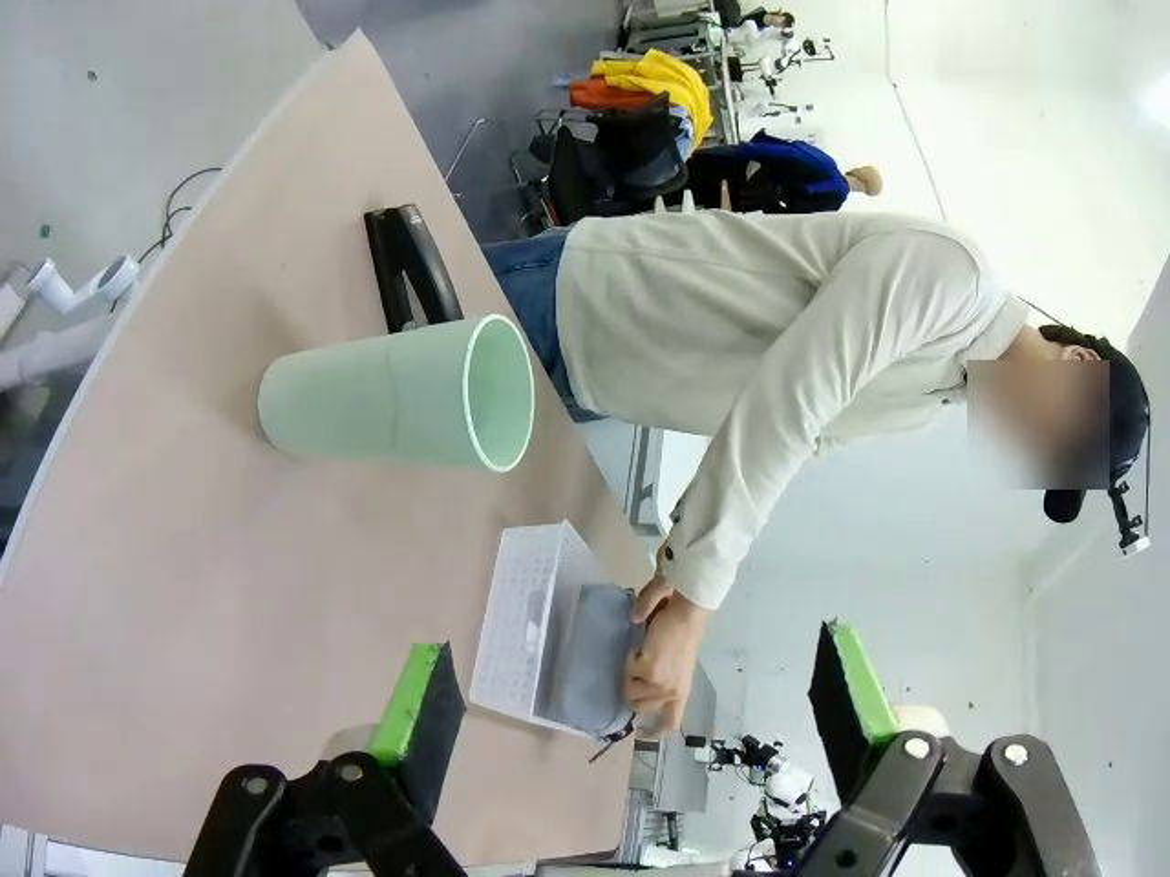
Prompt: Check whether the pale green cup at (441, 393) measures more than 31 mm from side to side.
Response: Yes

Prompt: camera to the black stapler at (404, 251) distance pls
Response: 481 mm

Prompt: need distance the black stapler at (404, 251) to the pale green cup at (441, 393)
Response: 217 mm

Prompt: What's the depth of the pale green cup at (441, 393) in this frame?
Response: 324 mm

